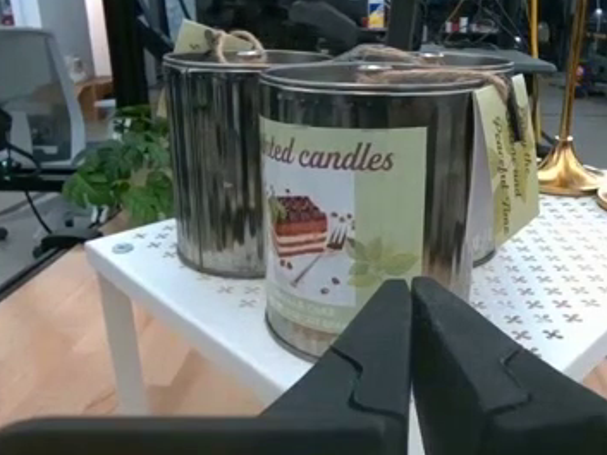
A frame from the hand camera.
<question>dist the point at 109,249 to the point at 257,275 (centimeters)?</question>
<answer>8.3 cm</answer>
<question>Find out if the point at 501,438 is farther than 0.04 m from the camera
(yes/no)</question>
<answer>yes</answer>
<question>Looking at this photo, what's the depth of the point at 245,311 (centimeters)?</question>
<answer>21.7 cm</answer>
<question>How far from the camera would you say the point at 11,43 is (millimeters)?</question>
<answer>2247 mm</answer>
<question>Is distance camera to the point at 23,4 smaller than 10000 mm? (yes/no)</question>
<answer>yes</answer>
